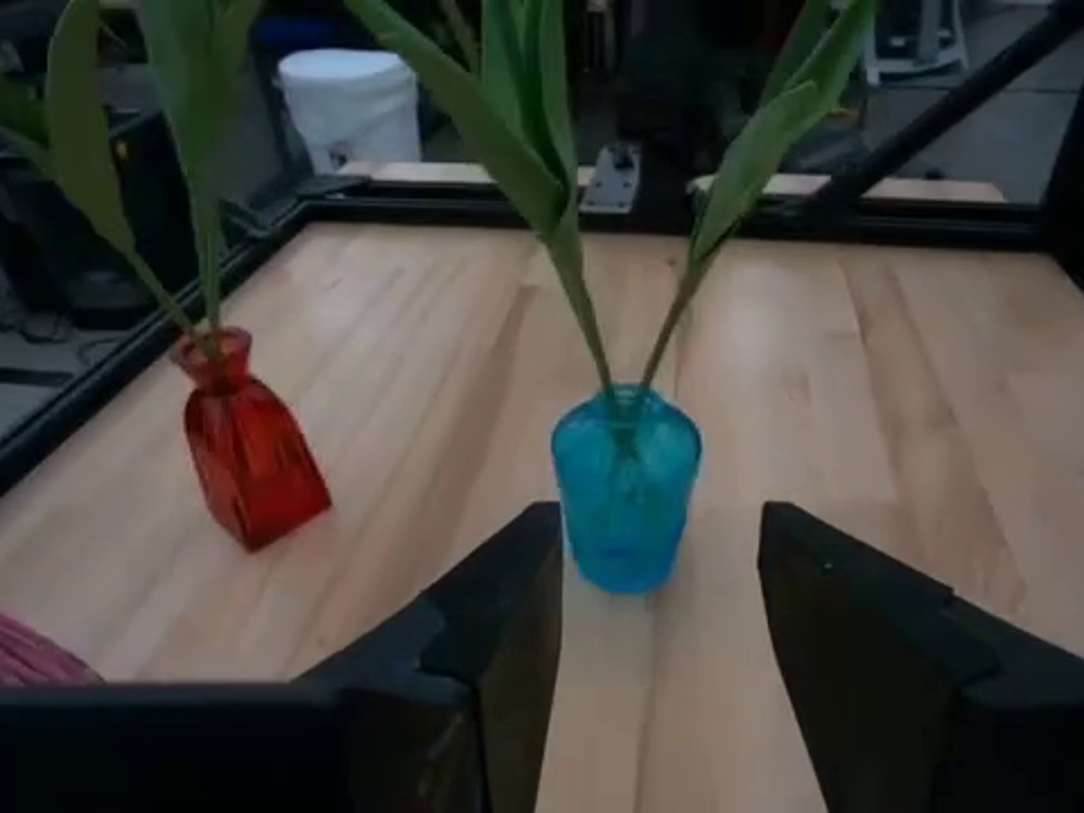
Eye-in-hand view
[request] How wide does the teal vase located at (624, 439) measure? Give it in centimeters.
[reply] 6.2 cm.
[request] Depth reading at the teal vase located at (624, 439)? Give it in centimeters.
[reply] 33.2 cm.
